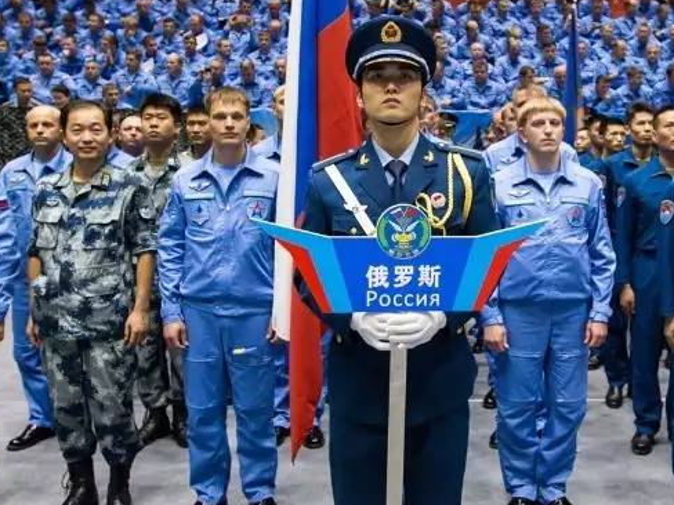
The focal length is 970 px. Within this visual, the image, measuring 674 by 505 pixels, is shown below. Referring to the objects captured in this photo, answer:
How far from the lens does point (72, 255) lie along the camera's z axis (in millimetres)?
3944

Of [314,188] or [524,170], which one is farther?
[524,170]

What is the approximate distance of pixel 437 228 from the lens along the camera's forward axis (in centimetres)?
246

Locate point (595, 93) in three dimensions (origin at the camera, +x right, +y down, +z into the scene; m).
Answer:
(3.28, -2.01, 12.05)

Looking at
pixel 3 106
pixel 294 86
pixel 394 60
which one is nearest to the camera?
pixel 394 60

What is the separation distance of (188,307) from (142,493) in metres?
0.92

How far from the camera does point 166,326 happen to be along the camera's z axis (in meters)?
3.92

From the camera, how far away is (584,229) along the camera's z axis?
3.96 m

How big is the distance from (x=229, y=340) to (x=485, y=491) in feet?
4.33

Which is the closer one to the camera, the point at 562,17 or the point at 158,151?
the point at 158,151

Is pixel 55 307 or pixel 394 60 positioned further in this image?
pixel 55 307

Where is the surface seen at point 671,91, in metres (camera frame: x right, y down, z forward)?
(4.12, -1.97, 11.65)

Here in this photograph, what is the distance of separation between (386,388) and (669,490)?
89.5 inches

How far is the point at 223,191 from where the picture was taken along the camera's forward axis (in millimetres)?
3938

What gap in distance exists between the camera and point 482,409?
18.4 ft

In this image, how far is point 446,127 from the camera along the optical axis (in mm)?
7782

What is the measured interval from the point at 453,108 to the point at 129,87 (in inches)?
159

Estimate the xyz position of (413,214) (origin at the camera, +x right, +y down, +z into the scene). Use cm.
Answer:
(17, -8, 207)

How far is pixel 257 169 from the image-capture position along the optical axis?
3983 mm

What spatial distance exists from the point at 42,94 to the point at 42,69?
40 centimetres

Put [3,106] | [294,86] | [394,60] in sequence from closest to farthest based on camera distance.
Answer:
1. [394,60]
2. [294,86]
3. [3,106]

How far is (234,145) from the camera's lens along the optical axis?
3.92 meters

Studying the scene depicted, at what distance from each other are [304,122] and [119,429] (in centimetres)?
145
